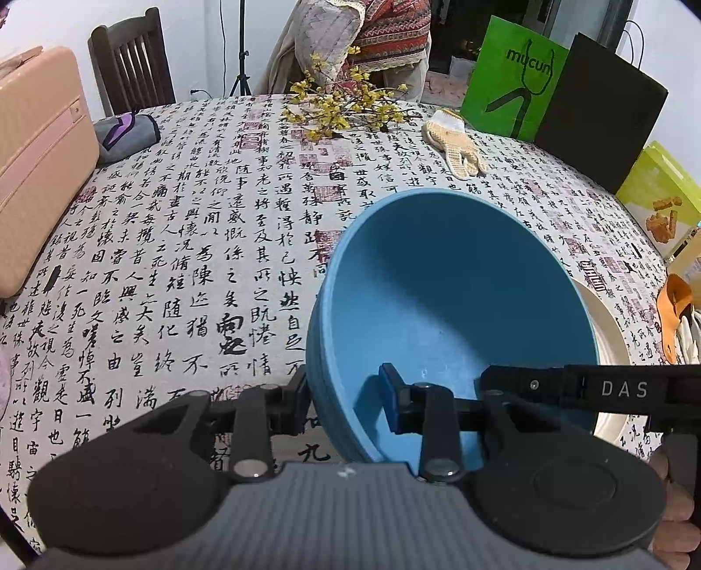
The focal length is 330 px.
Depth-wise, of the desk seen at (x=210, y=246) and pixel (x=556, y=424), the nearer is pixel (x=556, y=424).
Looking through the camera, pixel (x=351, y=268) is about 0.145 m away.
Measured in 3D, the distance from the desk seen at (x=210, y=246) to pixel (x=351, y=268) is 0.248 m.
Pixel (x=551, y=54) lies at roughly 0.460 m from the camera.
Seen from the camera, pixel (x=146, y=142) lies at a depth of 0.445 m.
The estimated depth of pixel (x=523, y=205) from the camera is 0.473 m.
The picture puts pixel (x=602, y=220) at a depth of 0.513 m.
Pixel (x=574, y=53) lies at roughly 0.445 m from the camera.
